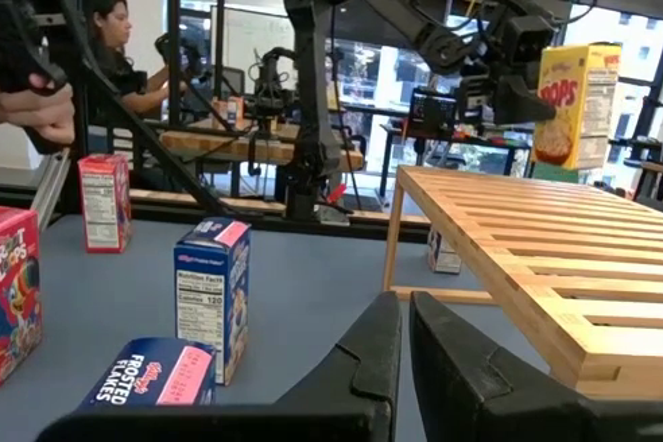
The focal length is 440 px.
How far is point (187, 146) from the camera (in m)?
1.70
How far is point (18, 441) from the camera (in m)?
0.28
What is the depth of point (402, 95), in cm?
378.8
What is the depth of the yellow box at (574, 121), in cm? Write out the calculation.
Real size ≈ 12.3 cm
Edges: (569, 169), (582, 46)
Apparent size = √((582 - 569)² + (169 - 46)²) = 124 px
Depth = focal length × real size / apparent size = 440 × 12.3 / 124 = 43.6 cm
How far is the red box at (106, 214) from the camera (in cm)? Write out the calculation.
Real size ≈ 12.5 cm
Edges: (102, 156), (110, 252)
Apparent size = √((110 - 102)² + (252 - 156)²) = 96 px
Depth = focal length × real size / apparent size = 440 × 12.5 / 96 = 57.3 cm
